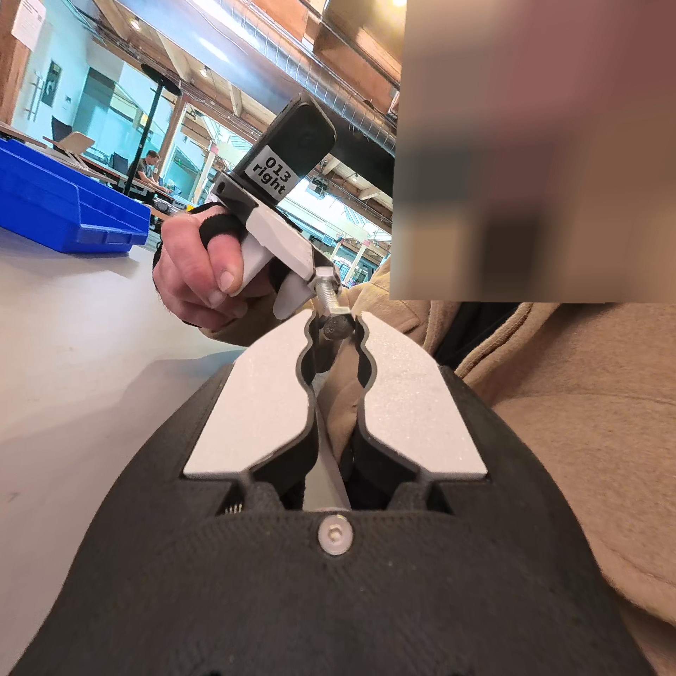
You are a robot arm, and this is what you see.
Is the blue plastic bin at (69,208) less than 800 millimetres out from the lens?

Yep

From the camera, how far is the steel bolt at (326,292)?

It's 151 millimetres away.

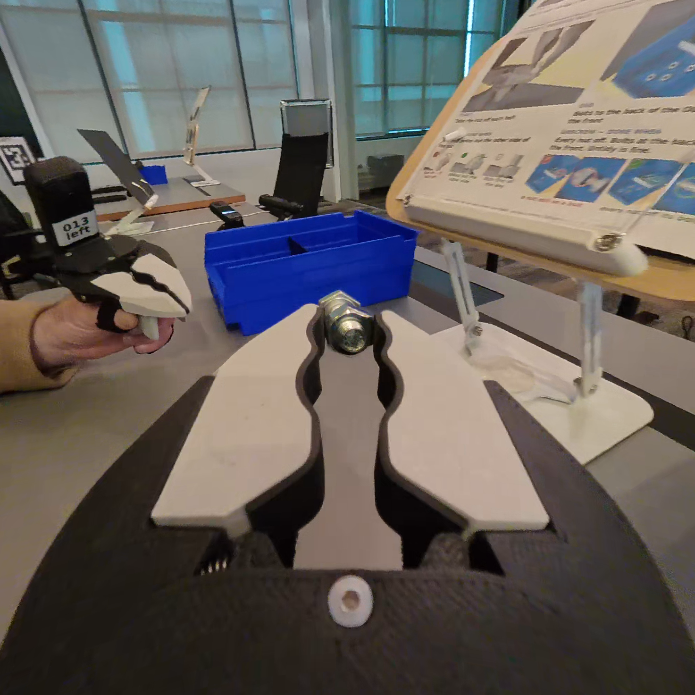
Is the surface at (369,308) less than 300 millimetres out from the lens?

Nope

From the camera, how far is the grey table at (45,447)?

It's 357 millimetres away.

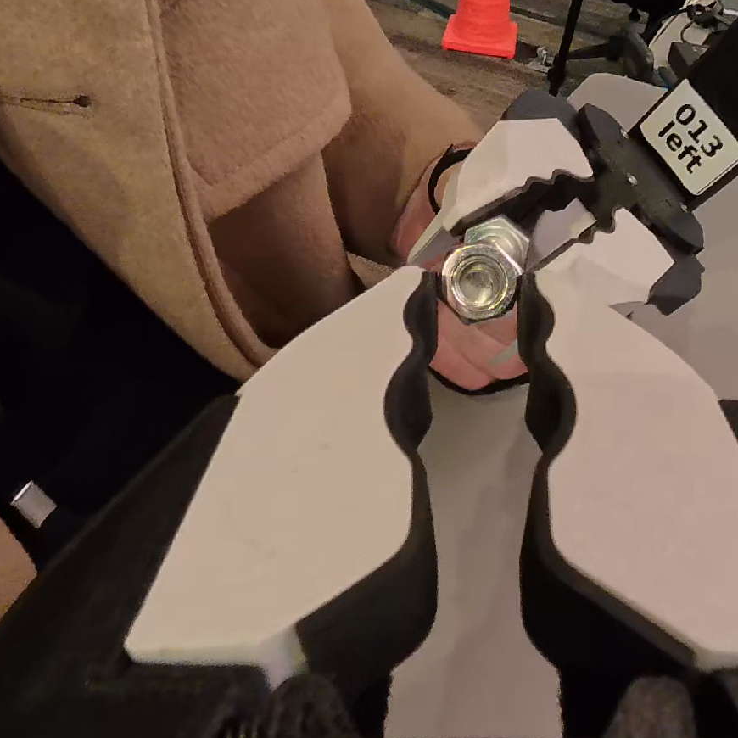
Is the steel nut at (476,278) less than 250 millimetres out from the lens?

Yep

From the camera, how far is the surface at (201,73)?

It's 229 millimetres away.

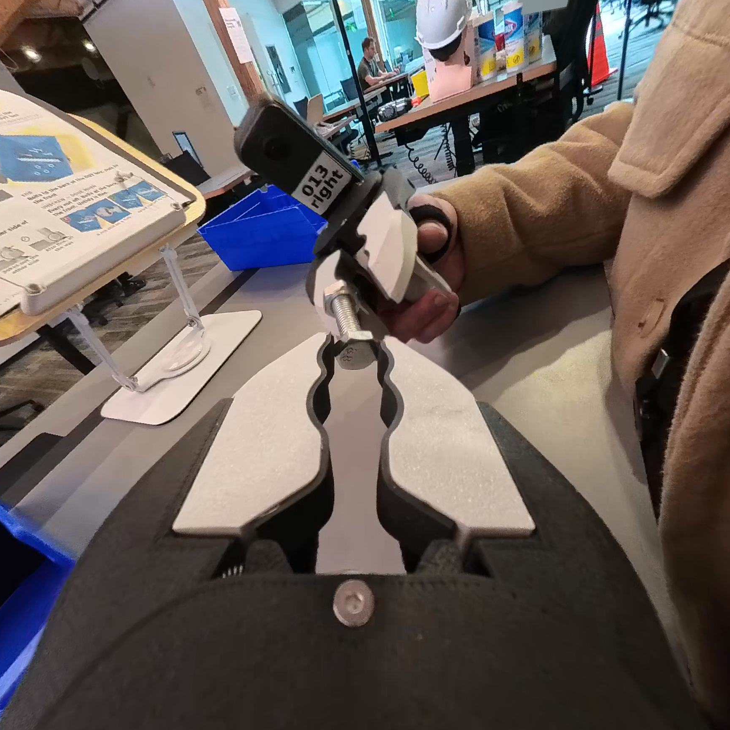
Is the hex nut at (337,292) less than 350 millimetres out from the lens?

Yep

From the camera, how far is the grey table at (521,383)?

It's 276 millimetres away.

